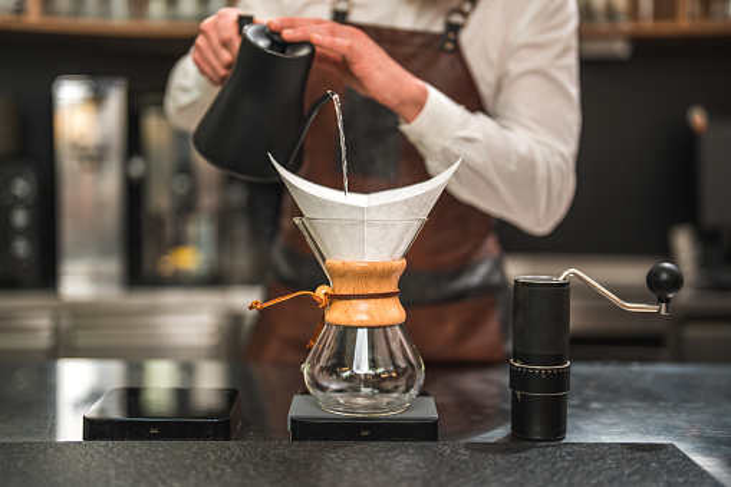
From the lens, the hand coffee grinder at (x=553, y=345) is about 139 cm away.
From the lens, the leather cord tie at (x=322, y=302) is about 138 cm away.
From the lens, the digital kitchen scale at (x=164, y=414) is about 141 cm away.
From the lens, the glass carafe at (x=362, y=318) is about 135 cm away.
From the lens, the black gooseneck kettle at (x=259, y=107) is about 161 cm away.
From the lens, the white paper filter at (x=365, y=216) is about 134 cm away.
